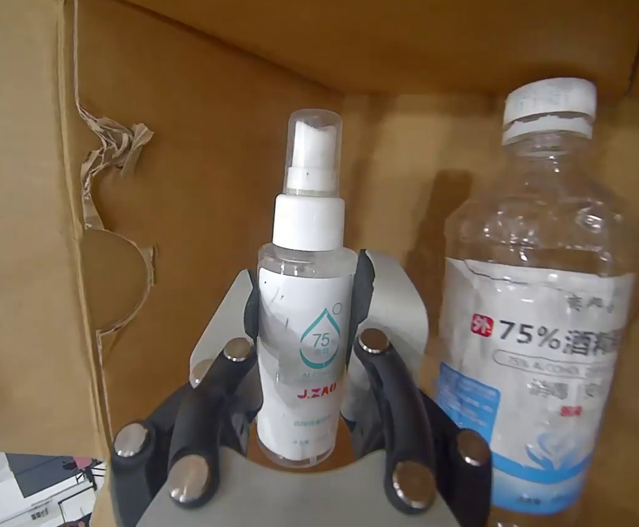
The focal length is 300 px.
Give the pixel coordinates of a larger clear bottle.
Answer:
[537,309]

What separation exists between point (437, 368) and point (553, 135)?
0.126 m

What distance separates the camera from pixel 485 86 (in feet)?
0.435

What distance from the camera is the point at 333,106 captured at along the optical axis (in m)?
0.191

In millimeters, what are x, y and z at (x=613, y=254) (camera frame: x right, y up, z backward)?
(89, 3, -86)

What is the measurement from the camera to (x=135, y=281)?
0.468 ft

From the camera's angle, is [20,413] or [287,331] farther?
[20,413]

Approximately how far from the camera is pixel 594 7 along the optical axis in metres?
0.070

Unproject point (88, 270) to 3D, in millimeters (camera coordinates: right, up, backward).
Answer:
(-103, -3, -127)

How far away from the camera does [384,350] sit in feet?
0.279

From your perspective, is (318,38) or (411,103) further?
(411,103)

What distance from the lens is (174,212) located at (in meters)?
0.146

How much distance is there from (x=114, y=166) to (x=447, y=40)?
0.139 m

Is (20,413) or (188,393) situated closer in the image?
(188,393)

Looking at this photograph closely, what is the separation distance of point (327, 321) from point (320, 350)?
1.2 cm

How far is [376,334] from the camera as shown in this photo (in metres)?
0.089

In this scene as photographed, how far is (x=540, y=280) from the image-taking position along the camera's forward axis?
0.089 m

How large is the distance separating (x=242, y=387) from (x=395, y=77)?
152 mm

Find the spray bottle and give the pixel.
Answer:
[301, 339]
